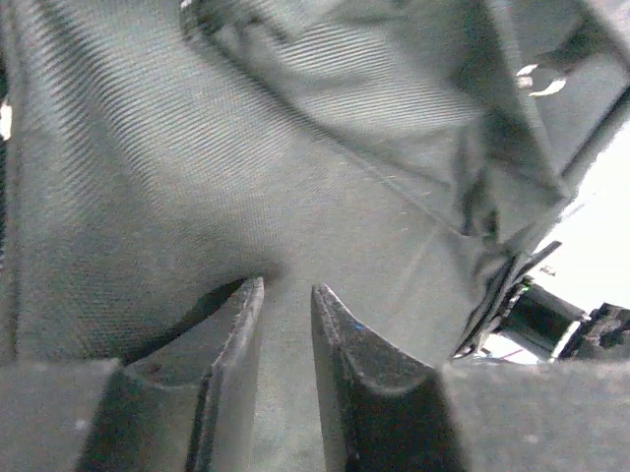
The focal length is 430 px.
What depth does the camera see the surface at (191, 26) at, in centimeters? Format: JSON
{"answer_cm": 11.1}
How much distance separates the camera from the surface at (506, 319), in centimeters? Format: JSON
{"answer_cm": 41.0}
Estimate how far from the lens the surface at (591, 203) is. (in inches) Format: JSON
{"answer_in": 19.7}
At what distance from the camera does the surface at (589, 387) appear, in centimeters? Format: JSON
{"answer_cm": 3.4}
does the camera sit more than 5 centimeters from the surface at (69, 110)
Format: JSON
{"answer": true}
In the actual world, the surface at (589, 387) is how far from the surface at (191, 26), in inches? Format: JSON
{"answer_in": 4.5}
